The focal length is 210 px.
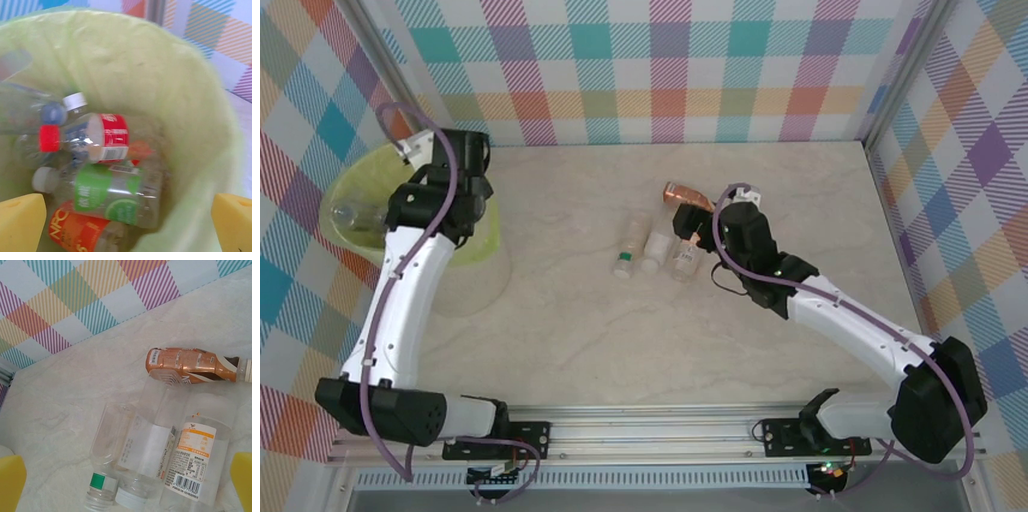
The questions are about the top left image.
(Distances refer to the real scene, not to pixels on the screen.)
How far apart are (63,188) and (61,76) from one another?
0.485 ft

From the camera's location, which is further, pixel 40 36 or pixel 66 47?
pixel 66 47

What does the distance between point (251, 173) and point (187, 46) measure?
0.363m

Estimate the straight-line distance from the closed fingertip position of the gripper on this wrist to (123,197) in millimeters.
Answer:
138

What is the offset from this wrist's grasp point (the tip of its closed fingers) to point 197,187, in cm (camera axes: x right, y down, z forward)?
(5.4, 1.2, 6.6)

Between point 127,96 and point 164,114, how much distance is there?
6.5 centimetres

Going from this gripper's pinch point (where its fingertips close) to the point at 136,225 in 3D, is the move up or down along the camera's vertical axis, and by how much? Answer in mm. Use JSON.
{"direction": "down", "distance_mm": 77}

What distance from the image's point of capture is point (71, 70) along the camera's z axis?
10.88 inches

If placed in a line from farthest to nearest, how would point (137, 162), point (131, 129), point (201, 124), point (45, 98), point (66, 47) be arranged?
point (131, 129)
point (137, 162)
point (45, 98)
point (66, 47)
point (201, 124)

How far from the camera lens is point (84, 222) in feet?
0.790

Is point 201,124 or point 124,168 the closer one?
point 201,124

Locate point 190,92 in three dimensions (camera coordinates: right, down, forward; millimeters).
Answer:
(63, -33, 201)

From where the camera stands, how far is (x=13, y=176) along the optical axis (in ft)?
0.923

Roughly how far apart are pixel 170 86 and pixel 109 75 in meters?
0.092

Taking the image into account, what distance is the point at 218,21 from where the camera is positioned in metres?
0.449

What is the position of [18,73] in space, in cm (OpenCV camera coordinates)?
(-12.9, -6.3, 24.6)

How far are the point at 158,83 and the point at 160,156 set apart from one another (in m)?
0.121

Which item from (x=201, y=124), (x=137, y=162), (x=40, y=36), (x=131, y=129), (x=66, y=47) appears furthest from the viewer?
(x=131, y=129)

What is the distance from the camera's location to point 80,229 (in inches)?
9.33

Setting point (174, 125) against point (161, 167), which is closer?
point (174, 125)

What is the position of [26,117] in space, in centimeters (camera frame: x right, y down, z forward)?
(-14.0, -1.2, 28.8)

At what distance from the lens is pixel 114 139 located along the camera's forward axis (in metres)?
0.237

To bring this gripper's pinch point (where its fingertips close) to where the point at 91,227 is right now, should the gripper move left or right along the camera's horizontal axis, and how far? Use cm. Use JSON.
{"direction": "left", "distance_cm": 4.0}

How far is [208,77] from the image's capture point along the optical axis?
0.170 meters

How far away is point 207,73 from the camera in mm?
171

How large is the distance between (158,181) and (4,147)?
0.204 m

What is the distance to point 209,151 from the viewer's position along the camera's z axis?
0.564ft
